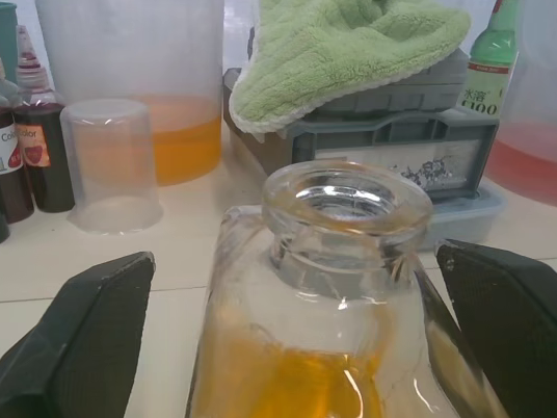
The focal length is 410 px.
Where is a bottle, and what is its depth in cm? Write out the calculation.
Pixel: (41, 105)
Edge pixels: (32, 43), (50, 211)
Size in pixels = sqrt((50 - 32)^2 + (211 - 43)^2) = 169 px
Real size ≈ 12.5 cm
Distance = focal length * real size / size in pixels = 410 * 12.5 / 169 = 30.3 cm
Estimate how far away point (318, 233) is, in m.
0.084
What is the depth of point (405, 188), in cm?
10.3
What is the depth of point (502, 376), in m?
0.062
